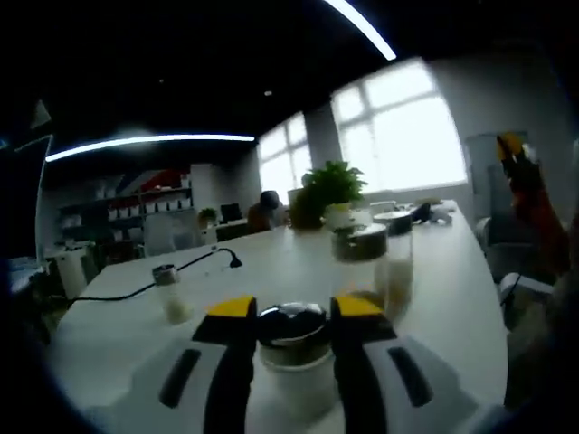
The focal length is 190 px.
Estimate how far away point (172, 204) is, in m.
4.222
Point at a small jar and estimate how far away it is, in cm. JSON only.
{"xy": [166, 275], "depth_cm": 22.5}
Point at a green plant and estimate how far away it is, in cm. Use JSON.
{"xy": [332, 184], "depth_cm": 97.6}
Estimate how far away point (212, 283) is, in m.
0.395
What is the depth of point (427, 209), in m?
0.653
